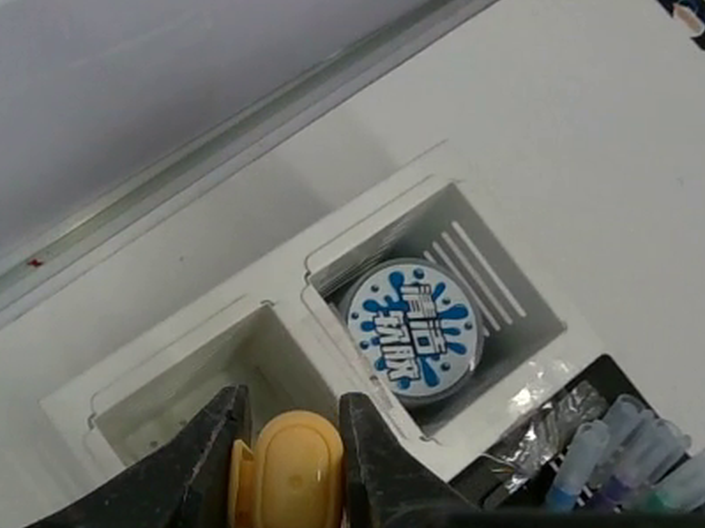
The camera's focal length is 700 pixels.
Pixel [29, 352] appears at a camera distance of 13.8 inches.
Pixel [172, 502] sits 3.3 inches from the camera.
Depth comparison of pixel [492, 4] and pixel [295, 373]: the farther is pixel [492, 4].
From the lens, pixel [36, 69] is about 11.7 inches away.
